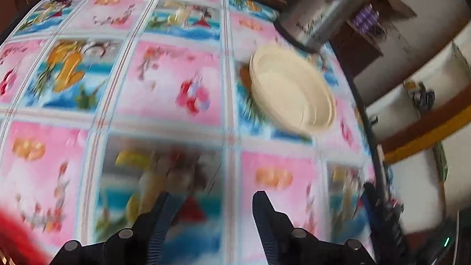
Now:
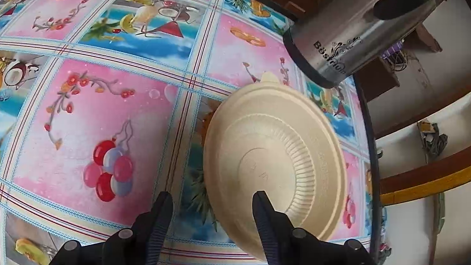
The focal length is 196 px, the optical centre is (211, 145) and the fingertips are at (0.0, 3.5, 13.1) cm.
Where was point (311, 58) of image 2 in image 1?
[296, 34]
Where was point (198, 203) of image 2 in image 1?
[248, 113]
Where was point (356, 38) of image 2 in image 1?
[323, 15]
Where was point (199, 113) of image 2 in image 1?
[236, 67]
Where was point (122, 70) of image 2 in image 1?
[183, 46]
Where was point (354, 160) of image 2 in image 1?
[341, 100]
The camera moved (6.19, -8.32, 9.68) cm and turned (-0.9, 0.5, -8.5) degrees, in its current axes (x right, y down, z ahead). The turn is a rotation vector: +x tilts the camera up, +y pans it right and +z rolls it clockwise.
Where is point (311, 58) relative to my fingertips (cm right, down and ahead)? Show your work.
In image 1: (296, 34)
Lens distortion: too large to triangulate
Estimated depth ≈ 23.6 cm
Right of the camera ≈ 14.4 cm
Down from the camera ≈ -12.5 cm
From the fingertips = (right, down, depth) - fingertips = (14.4, -12.5, 23.6) - (0.0, 3.5, 13.1) = (14.4, -16.0, 10.5) cm
Would the fingertips close on that exact spot? no
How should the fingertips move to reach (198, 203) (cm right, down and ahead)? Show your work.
In image 1: (248, 113)
Lens distortion: small
Corrected for the turn = (248, 113) rotated by (0.9, -0.5, 8.5) degrees = (251, 116)
Disparity in y = 116 - 203 = -87 px
Pixels from centre = 116 - 145 = -29 px
Depth = (focal length * move down - pixels from centre * move ahead) / disparity = (196 * (-8.32) - (-29) * 9.68) / (-87) = (-1630.72 - (-280.72)) / (-87) = -1350 / (-87) = 15.5 cm
Right of the camera = (x - centre x) * depth / focal length = (198 - 211) * 15.5 / 196 = -1.0 cm
Down from the camera = (y - centre y) * depth / focal length = (203 - 145) * 15.5 / 196 = 4.6 cm
From the fingertips = (right, down, depth) - fingertips = (-1.0, 4.6, 15.5) - (0.0, 3.5, 13.1) = (-1.0, 1.1, 2.4) cm
Would the fingertips close on that exact spot? no
